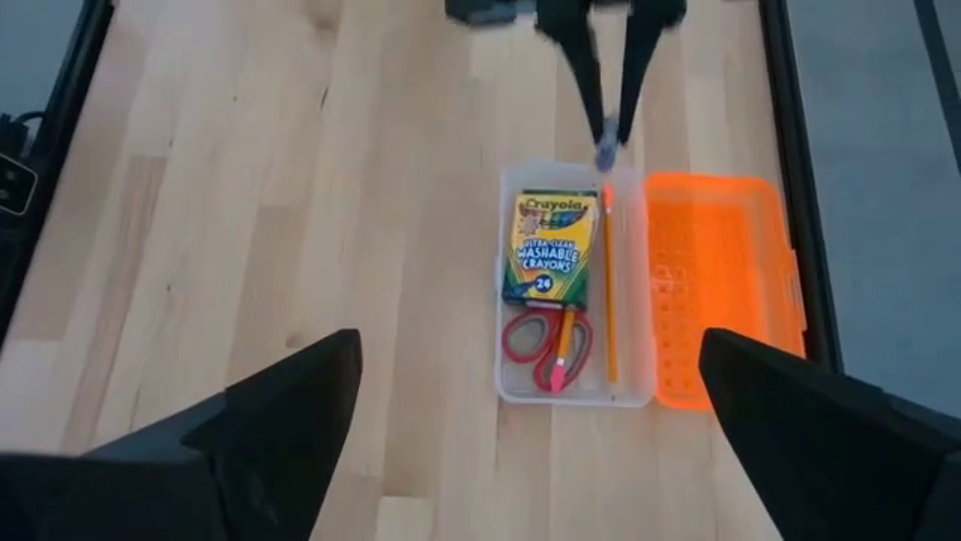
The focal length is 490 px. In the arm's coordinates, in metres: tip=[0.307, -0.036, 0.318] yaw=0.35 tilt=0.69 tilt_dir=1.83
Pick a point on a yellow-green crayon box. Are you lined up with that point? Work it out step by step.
Yellow-green crayon box: pixel (554, 247)
Going straight down, the gripper lands at: (460, 415)
Error right in the image ≈ 0.077 m
Error up in the image ≈ 0.137 m
Image right, in the arm's axes = (cos(yaw), sin(yaw)) = (cos(0.35), sin(0.35)) = (0.939, 0.343)
Image up, in the arm's axes = (-sin(yaw), cos(yaw)) = (-0.343, 0.939)
Move = error right × image right + error up × image up = 0.077 × (0.939, 0.343) + 0.137 × (-0.343, 0.939) = (0.025, 0.155) m
Goal = tip + move = (0.307, -0.036) + (0.025, 0.155) = (0.332, 0.119) m
Distance to move = √(0.025² + 0.155²) = 0.157 m
Lined up (within 0.02 m)? 0.157 ≥ 0.02, so no
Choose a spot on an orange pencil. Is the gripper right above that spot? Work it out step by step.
Orange pencil: pixel (610, 293)
Going straight down, the gripper lands at: (460, 415)
Error right in the image ≈ 0.136 m
Error up in the image ≈ 0.108 m
Image right, in the arm's axes = (cos(yaw), sin(yaw)) = (cos(0.35), sin(0.35)) = (0.939, 0.343)
Image up, in the arm's axes = (-sin(yaw), cos(yaw)) = (-0.343, 0.939)
Move = error right × image right + error up × image up = 0.136 × (0.939, 0.343) + 0.108 × (-0.343, 0.939) = (0.091, 0.148) m
Goal = tip + move = (0.307, -0.036) + (0.091, 0.148) = (0.398, 0.112) m
Distance to move = √(0.091² + 0.148²) = 0.174 m
Lined up (within 0.02 m)? 0.174 ≥ 0.02, so no
